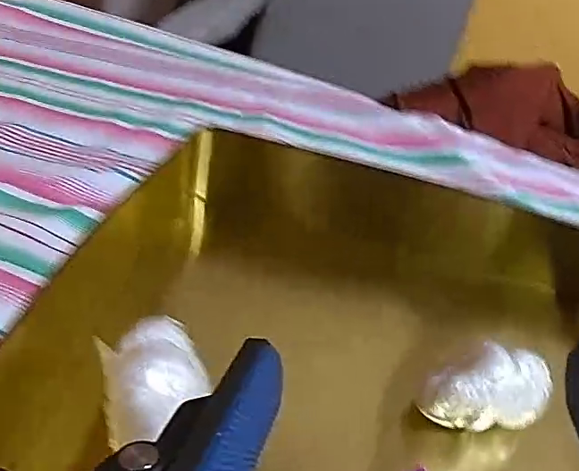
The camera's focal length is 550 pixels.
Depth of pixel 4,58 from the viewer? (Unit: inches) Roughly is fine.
Approximately 18 inches.
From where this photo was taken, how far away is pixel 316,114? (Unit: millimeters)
Approximately 473 millimeters.
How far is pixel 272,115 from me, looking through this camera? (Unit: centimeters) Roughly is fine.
Approximately 46 centimeters.
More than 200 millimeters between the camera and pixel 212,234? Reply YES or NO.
YES.
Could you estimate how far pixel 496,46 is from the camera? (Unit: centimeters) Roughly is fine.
Approximately 92 centimeters.
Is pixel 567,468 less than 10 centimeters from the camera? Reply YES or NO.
NO.
